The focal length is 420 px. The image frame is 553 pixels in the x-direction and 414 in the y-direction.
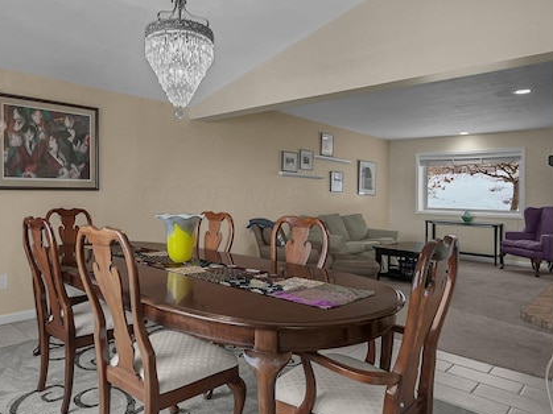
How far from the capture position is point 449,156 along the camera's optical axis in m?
8.21

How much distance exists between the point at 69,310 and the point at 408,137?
7569mm

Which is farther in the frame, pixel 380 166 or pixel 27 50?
pixel 380 166

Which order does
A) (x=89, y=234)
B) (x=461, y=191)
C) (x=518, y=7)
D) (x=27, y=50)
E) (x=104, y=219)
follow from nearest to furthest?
(x=89, y=234)
(x=518, y=7)
(x=27, y=50)
(x=104, y=219)
(x=461, y=191)

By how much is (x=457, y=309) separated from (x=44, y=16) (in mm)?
4452

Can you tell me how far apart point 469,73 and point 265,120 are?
317 centimetres

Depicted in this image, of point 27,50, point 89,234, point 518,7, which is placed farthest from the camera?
point 27,50

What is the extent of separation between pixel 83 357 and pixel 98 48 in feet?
7.84

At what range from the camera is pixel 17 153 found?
329 centimetres

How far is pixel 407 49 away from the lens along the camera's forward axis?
297 cm

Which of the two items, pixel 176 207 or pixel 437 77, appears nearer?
pixel 437 77

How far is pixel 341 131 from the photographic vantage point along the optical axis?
7320 mm

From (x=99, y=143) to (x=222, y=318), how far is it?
3.05 metres

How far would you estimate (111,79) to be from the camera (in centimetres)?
374

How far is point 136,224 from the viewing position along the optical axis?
4.19 metres

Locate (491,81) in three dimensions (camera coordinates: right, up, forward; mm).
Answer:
(2116, 1264, 4479)

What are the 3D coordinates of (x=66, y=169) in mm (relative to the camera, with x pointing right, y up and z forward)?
(-1906, 341, 3599)

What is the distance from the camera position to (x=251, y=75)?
394 cm

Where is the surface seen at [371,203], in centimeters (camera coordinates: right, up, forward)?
(176, 7, 830)

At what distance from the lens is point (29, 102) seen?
131 inches

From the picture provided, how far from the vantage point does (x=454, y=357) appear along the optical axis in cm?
314

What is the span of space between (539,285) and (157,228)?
4.85 metres

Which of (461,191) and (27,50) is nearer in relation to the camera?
(27,50)
